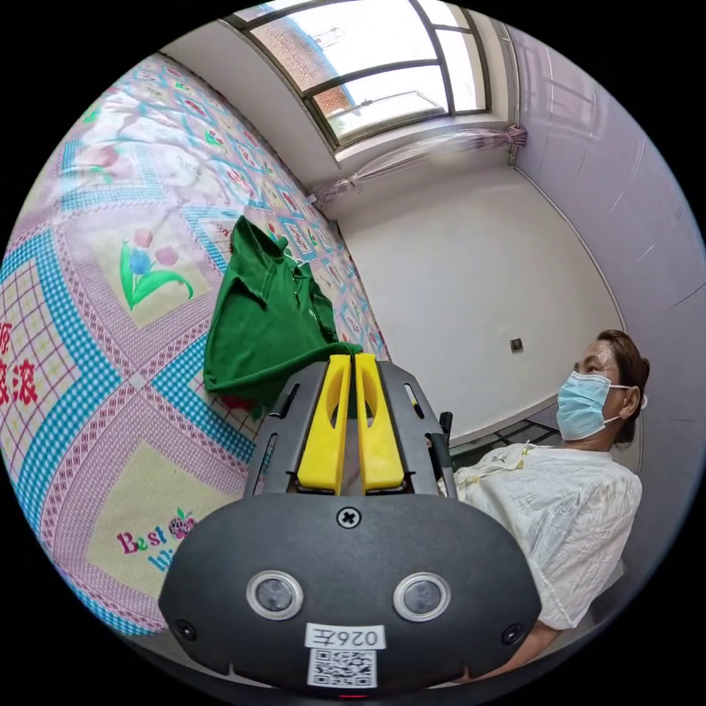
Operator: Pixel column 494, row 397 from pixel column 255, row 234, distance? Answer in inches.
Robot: 71.8 inches
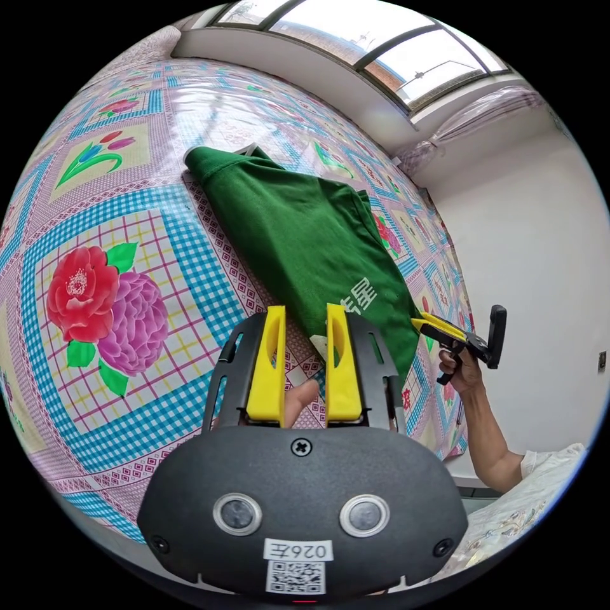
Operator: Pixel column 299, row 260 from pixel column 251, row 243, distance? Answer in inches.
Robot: 2.4 inches
